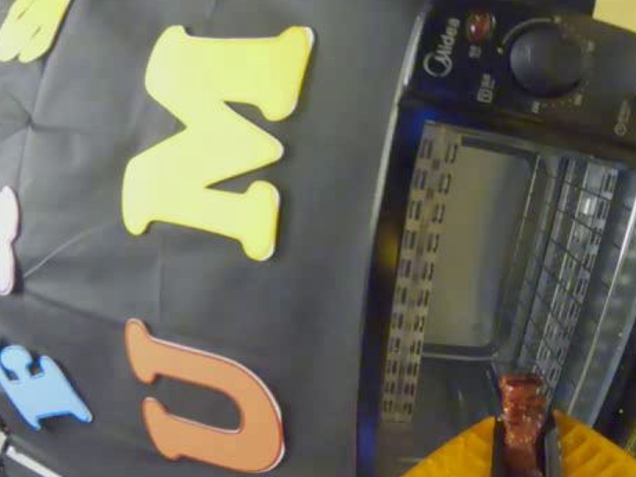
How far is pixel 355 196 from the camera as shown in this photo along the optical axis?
0.589 m

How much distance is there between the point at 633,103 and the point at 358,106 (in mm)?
439

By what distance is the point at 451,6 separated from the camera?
0.499 ft

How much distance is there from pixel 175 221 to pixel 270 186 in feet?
0.581

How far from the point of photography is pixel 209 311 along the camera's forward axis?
686mm

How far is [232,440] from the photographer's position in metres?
0.731

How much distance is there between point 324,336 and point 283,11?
1.729ft

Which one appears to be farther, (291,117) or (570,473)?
(291,117)

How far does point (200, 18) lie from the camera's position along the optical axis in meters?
0.602

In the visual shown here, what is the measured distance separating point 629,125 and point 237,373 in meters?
0.676

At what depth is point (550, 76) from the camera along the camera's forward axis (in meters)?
0.153

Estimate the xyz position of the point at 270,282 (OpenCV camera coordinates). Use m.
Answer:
(-0.071, 0.070, 0.648)

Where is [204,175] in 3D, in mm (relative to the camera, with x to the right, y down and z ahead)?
(-176, -101, 646)

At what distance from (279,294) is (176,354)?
0.793 feet

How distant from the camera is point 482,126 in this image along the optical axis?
165 mm

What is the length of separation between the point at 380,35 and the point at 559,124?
1.480ft

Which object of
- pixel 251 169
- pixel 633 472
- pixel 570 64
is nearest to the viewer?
pixel 633 472

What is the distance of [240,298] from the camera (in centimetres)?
66.7

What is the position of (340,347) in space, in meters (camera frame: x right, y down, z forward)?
(0.026, 0.178, 0.639)

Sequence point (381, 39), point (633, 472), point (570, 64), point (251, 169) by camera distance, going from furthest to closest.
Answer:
point (251, 169)
point (381, 39)
point (570, 64)
point (633, 472)

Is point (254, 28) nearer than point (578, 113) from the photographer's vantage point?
No

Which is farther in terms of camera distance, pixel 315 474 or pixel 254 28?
pixel 315 474

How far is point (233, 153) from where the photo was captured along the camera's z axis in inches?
24.67
